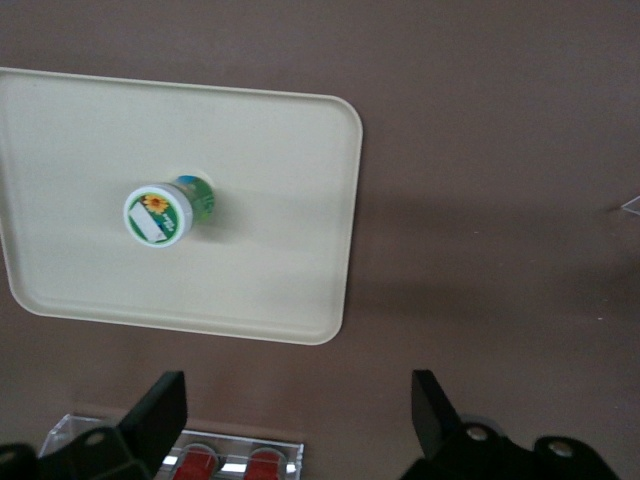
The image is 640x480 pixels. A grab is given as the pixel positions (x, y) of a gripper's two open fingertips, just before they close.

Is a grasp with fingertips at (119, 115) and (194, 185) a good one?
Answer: No

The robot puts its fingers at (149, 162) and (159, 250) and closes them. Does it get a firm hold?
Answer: Yes

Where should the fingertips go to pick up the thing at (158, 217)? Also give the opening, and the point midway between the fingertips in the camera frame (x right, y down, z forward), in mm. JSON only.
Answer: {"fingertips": [[147, 173], [190, 245]], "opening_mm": 76, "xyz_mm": [-144, -28, 358]}

